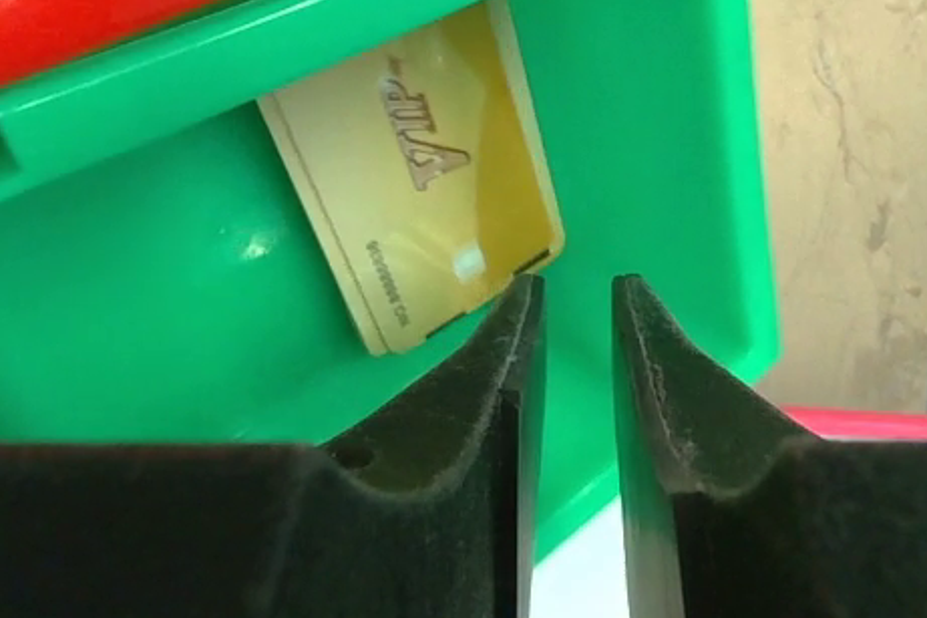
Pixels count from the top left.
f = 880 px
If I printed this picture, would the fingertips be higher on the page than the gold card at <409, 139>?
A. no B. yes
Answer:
A. no
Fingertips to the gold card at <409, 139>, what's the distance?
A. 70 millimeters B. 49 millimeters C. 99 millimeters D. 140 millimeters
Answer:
A. 70 millimeters
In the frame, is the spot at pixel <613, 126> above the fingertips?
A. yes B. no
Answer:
A. yes
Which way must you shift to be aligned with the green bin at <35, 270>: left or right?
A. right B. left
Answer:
B. left
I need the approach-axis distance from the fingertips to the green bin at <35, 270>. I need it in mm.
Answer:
13 millimeters
